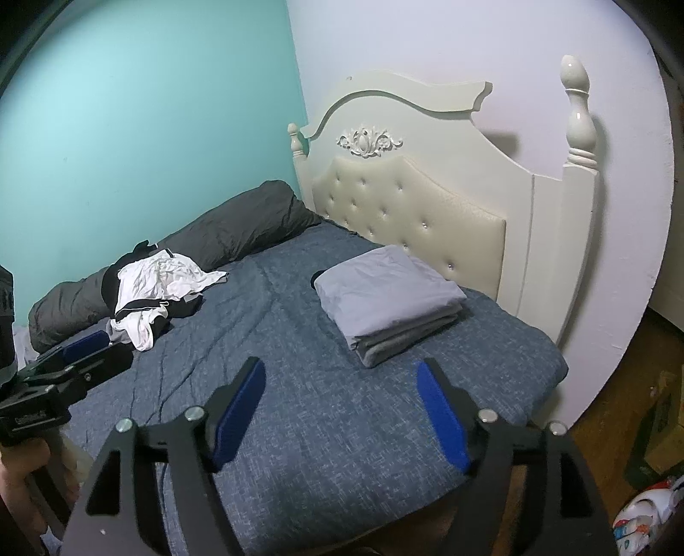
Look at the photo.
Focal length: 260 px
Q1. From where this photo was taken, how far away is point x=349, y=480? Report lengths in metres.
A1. 0.318

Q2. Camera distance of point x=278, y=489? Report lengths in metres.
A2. 0.317

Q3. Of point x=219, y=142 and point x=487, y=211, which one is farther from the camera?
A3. point x=219, y=142

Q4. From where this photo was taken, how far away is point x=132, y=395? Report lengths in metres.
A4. 0.518

